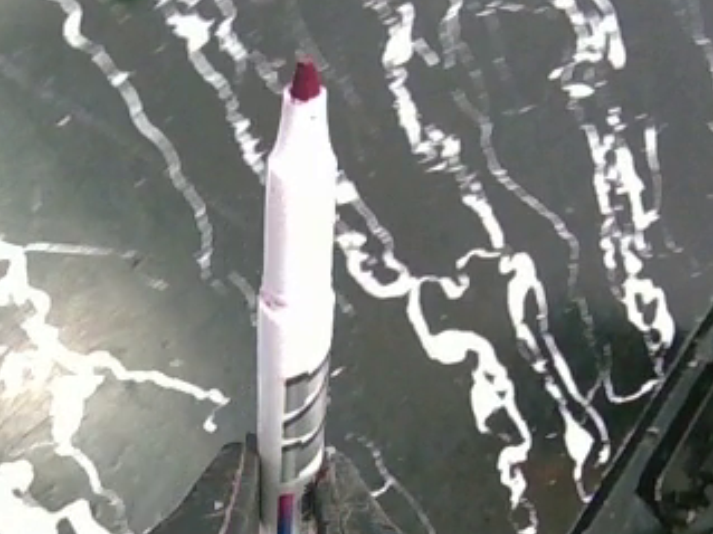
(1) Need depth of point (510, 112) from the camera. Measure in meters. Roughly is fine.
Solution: approx. 0.34 m
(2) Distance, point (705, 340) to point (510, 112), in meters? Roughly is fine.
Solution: approx. 0.17 m
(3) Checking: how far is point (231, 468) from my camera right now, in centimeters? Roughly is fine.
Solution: approx. 13 cm
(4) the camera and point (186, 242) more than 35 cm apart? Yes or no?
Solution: no
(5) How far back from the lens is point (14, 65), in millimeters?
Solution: approx. 218 mm
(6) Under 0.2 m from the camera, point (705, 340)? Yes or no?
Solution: no
